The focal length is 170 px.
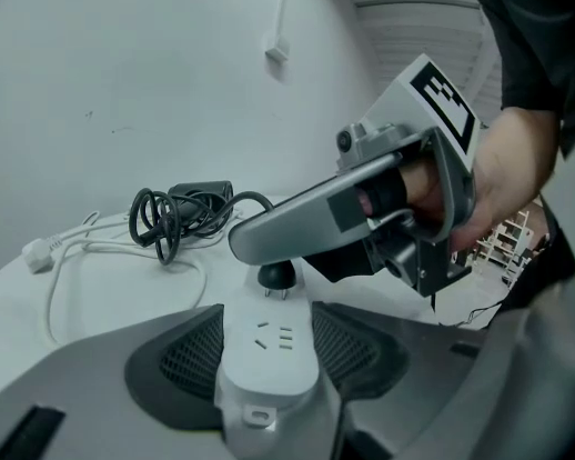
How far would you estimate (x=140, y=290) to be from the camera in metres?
0.121

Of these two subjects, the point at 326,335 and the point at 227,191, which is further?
the point at 227,191

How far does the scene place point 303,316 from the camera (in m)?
0.111

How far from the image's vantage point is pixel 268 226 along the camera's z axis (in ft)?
0.322

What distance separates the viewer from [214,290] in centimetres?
15.1

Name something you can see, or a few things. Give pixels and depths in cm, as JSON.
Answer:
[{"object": "plug", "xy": [276, 272], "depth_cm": 11.6}]

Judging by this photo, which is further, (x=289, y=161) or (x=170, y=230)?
(x=289, y=161)

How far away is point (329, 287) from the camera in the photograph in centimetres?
19.6

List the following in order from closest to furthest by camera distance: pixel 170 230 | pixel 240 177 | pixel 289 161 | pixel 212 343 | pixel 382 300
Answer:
pixel 212 343 < pixel 170 230 < pixel 382 300 < pixel 240 177 < pixel 289 161

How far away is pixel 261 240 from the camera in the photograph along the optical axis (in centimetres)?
10.0

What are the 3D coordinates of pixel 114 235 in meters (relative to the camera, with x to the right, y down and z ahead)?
(-0.269, 0.010, 0.182)

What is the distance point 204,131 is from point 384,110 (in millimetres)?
449

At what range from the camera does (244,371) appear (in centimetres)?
7.0

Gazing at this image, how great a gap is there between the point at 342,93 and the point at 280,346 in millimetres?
1390

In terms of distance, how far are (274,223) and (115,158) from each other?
16.38 inches

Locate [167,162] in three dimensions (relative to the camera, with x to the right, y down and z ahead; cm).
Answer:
(-30.0, -17.1, 33.8)

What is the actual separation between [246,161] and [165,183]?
0.286 m

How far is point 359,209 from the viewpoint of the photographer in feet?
0.303
